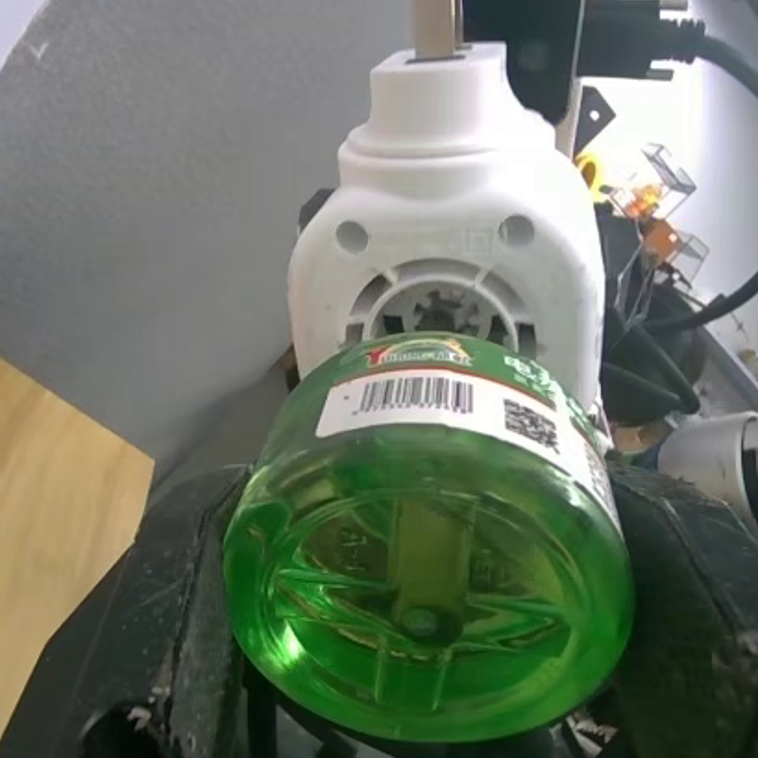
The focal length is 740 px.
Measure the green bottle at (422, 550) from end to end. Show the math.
True size ≈ 4.8 cm
Endpoints: (388, 341), (454, 741)
Size in pixels = √((454 − 388)² + (741 − 341)²) = 405 px
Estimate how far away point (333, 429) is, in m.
0.074
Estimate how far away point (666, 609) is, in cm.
7.1
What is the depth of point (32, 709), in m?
0.059
